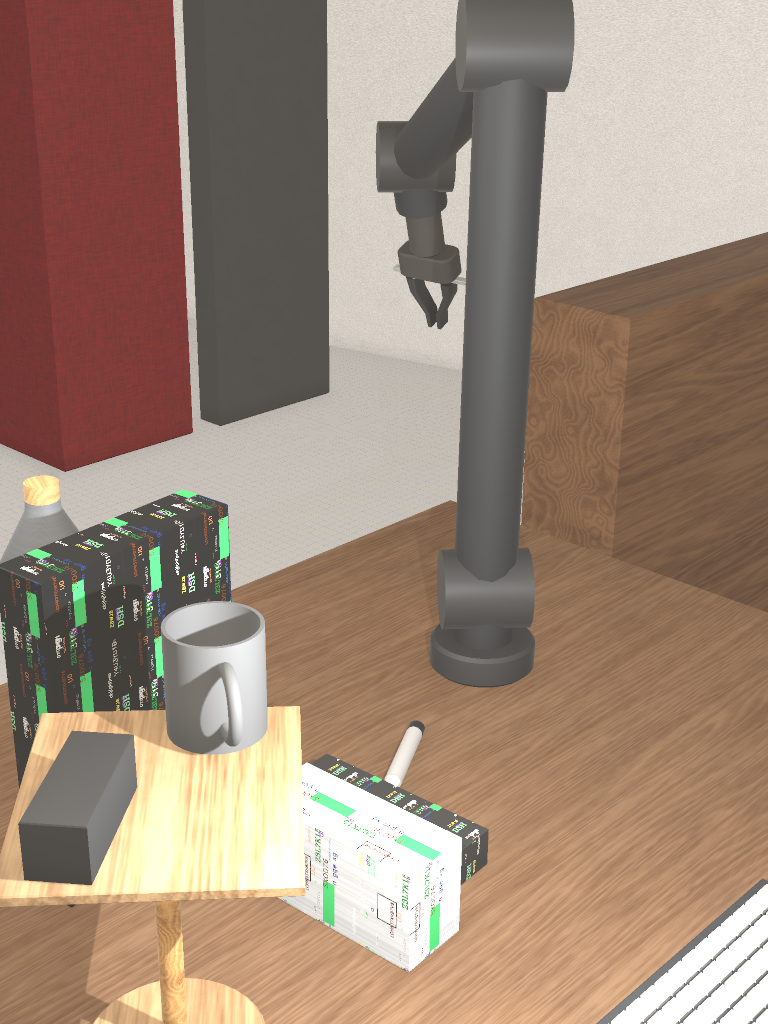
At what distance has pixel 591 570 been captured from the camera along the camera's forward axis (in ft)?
5.918

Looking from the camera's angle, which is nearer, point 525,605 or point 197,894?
point 197,894

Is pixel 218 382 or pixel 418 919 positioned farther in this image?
pixel 218 382

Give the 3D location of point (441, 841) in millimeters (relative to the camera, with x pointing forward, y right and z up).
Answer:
(1119, 45, -260)

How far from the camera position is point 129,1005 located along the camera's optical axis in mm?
1067

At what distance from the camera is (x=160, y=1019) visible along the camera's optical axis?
105.4cm

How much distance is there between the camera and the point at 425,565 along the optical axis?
5.950 feet

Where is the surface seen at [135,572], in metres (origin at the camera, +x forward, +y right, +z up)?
(1.146, -0.200, -0.049)

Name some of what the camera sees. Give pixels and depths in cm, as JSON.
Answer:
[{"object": "marker", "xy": [405, 753], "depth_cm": 137.7}, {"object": "box", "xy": [78, 808], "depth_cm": 86.1}]

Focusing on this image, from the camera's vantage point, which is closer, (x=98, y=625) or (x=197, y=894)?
(x=197, y=894)

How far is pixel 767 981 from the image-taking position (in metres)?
1.084

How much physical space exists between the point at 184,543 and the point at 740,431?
1.604m

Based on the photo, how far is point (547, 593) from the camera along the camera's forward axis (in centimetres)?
174.2

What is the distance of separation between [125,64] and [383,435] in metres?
1.238

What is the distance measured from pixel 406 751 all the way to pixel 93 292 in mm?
2613

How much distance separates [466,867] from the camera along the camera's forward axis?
47.81 inches

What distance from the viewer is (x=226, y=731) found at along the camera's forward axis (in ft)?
3.206

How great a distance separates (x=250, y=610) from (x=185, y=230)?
434.5cm
